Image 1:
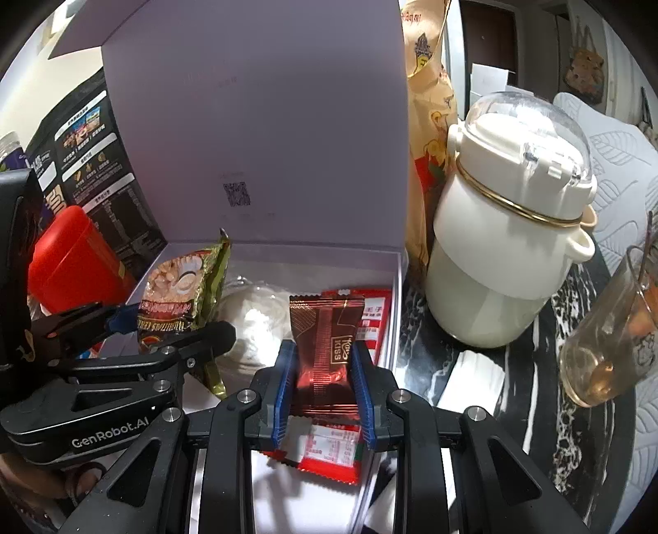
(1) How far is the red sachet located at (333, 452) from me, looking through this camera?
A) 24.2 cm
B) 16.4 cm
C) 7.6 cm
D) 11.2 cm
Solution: D
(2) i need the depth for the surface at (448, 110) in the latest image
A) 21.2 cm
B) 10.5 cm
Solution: B
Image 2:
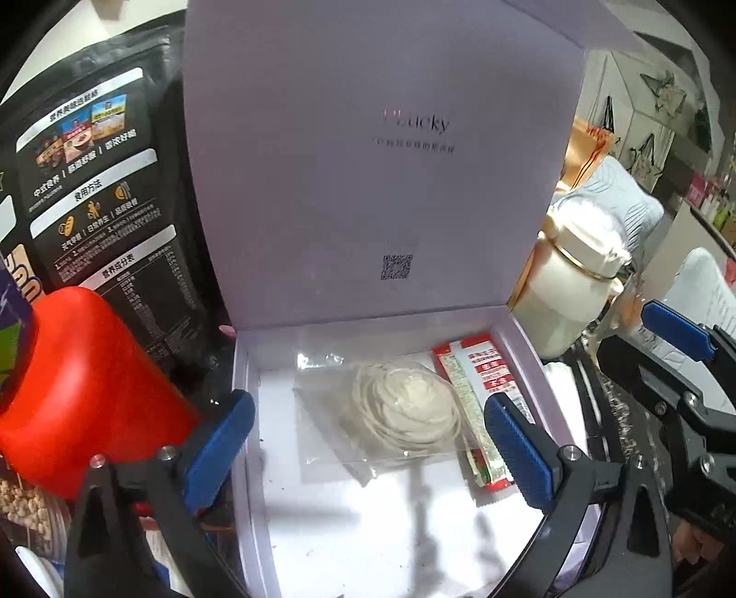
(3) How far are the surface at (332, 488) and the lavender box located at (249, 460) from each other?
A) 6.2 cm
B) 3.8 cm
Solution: A
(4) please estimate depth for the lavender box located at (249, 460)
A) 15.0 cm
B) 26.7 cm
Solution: A
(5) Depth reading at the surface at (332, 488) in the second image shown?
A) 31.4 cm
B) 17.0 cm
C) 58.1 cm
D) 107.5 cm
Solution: B
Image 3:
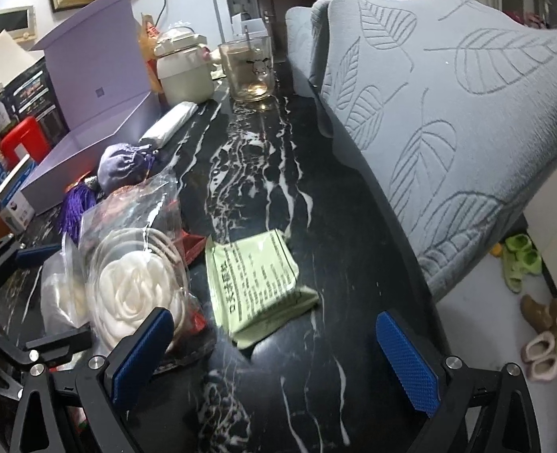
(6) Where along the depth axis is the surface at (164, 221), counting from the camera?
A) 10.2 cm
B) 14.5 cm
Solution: B
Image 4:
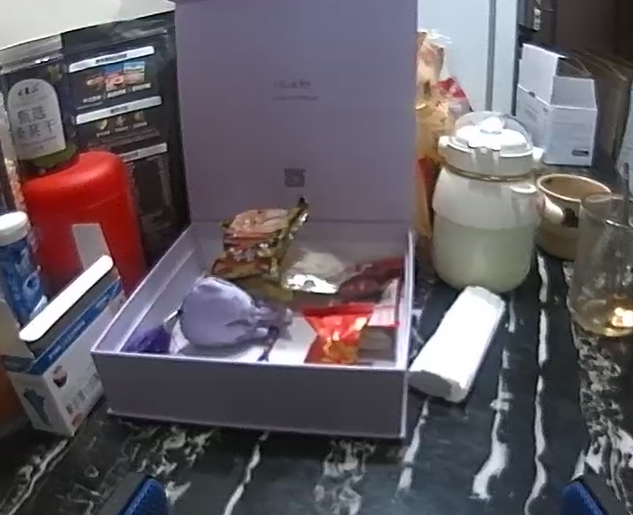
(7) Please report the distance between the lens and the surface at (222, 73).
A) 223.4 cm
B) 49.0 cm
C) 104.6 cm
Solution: B
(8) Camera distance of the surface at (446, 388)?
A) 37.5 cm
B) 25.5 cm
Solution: A
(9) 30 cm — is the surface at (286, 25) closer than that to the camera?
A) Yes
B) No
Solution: B
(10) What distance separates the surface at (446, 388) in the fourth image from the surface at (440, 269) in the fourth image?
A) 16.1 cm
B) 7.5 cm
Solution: A
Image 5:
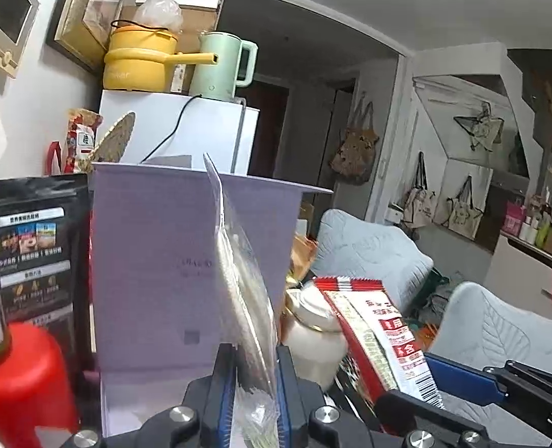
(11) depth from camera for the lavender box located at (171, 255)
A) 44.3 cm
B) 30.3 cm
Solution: B
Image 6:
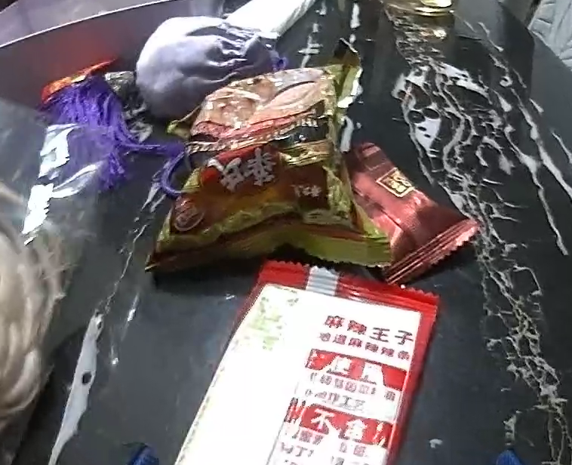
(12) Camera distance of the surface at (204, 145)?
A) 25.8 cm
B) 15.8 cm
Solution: B
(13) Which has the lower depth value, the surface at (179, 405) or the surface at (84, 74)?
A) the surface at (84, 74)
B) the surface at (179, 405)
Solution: B
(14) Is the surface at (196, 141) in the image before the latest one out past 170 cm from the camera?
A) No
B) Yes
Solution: A
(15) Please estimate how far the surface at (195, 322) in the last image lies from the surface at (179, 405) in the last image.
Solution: 3.0 cm
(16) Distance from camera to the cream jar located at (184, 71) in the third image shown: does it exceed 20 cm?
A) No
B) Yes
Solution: B
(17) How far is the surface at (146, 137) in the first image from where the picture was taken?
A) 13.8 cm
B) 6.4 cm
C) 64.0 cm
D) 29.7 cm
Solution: A
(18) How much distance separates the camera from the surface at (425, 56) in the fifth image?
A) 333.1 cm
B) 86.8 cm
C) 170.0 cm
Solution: C
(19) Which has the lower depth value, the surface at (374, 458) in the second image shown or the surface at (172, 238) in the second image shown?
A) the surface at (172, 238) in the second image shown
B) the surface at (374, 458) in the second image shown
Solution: A
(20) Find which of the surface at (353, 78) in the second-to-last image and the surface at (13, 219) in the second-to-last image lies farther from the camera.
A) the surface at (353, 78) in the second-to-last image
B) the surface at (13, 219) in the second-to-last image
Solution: A
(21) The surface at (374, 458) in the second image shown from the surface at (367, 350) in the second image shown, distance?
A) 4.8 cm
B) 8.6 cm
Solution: B
